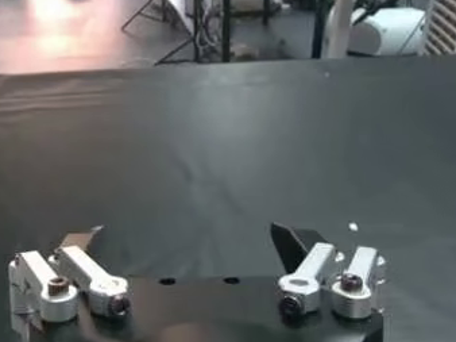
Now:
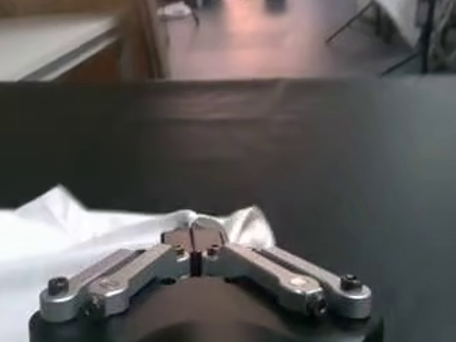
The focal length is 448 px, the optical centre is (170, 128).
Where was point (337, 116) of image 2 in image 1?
[35, 106]
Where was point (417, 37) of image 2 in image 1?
[192, 25]
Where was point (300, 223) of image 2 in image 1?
out of view
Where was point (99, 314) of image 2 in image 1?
moved
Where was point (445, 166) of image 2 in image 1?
[95, 142]
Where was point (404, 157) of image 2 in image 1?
[69, 137]
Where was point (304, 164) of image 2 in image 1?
out of view
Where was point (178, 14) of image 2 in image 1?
out of view
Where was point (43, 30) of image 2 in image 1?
out of view
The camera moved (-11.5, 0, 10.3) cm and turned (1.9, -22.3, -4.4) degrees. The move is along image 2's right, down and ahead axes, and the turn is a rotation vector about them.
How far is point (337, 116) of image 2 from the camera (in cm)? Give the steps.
In image 1: (35, 106)
Lens distortion: small
Corrected for the turn = (35, 106) rotated by (-1.9, 22.3, 4.4) degrees = (215, 118)
Parallax in x = 215 - 337 = -122 px
Pixels from centre = 215 - 170 = 45 px
Depth = (focal length × move right - pixels from centre × move ahead) / parallax = (448 × (-11.5) - 45 × 10.3) / (-122) = (-5152 - 463.5) / (-122) = -5615.5 / (-122) = 46.0 cm
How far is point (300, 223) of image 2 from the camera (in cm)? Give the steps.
In image 1: out of view, so can't triangulate
Depth by eye ≈ 31.6 cm
